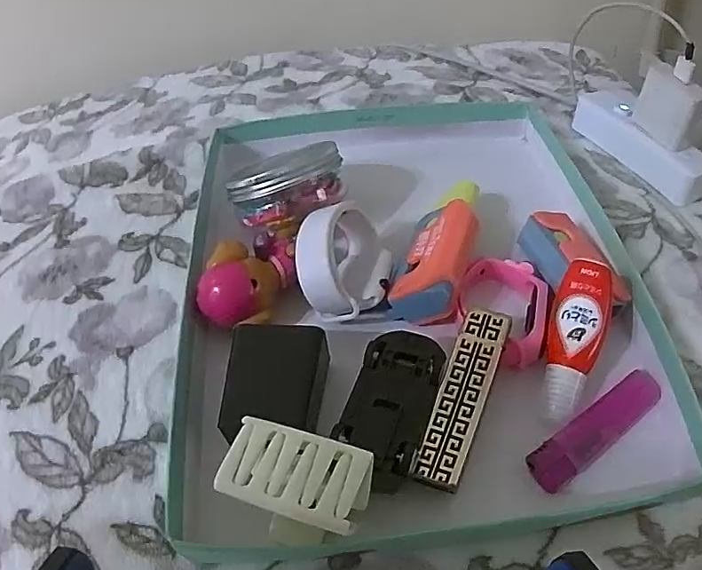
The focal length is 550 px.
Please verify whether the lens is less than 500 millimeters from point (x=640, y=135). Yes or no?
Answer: Yes.
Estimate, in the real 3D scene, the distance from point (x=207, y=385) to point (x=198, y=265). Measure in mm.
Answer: Best guess: 72 millimeters.
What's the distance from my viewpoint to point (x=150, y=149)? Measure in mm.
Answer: Around 407 millimeters.
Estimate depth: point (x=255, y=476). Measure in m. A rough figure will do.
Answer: It's about 0.18 meters away.
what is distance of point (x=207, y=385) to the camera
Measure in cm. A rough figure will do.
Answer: It's roughly 25 centimeters from the lens.
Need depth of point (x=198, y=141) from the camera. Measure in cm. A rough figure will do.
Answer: That's 41 centimeters.
